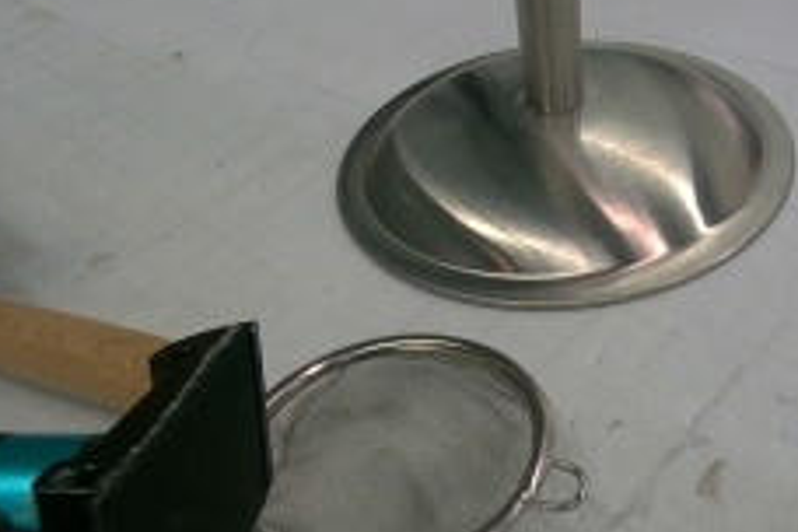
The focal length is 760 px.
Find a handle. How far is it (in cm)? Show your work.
Pixel: (61, 351)
Edge pixels: (13, 376), (30, 308)
Size in pixels = √((30 − 13)² + (376 − 308)²) = 70 px
Real size ≈ 1.8 cm
Depth = focal length × real size ÷ size in pixels = 760 × 1.8 ÷ 70 = 19.5 cm
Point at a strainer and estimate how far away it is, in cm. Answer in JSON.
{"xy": [411, 418], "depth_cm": 18.3}
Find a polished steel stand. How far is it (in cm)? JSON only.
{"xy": [572, 169], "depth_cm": 22.8}
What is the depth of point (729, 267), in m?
0.204
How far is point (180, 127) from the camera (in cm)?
30.0
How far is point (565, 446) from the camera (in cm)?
17.1
